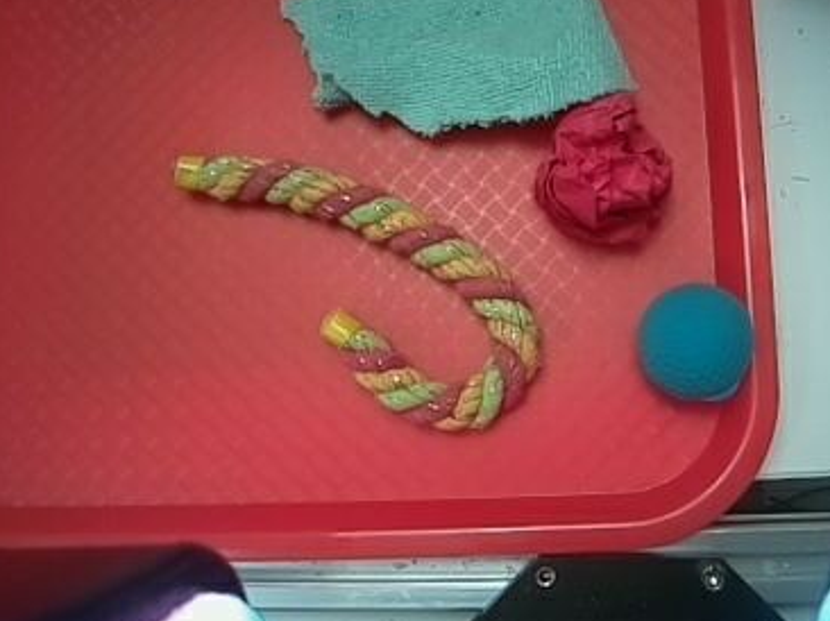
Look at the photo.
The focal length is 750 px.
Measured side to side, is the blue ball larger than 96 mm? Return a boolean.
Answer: False
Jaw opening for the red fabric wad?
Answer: 48 mm
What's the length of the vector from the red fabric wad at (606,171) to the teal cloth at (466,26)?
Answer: 93 mm
